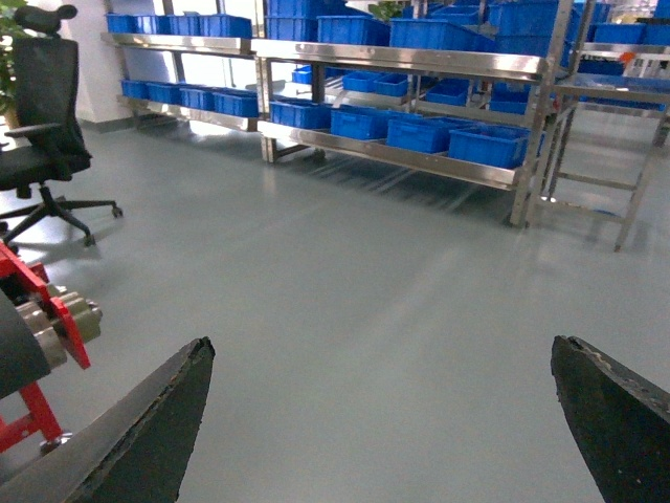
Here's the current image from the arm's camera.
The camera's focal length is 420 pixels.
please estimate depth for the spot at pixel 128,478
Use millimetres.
About 68 millimetres.
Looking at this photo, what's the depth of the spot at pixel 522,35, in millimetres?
About 2312 millimetres.
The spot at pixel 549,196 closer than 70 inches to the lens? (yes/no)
No.
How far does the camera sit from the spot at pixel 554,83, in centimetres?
About 212.5 centimetres.
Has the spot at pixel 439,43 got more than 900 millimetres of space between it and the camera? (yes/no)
Yes.
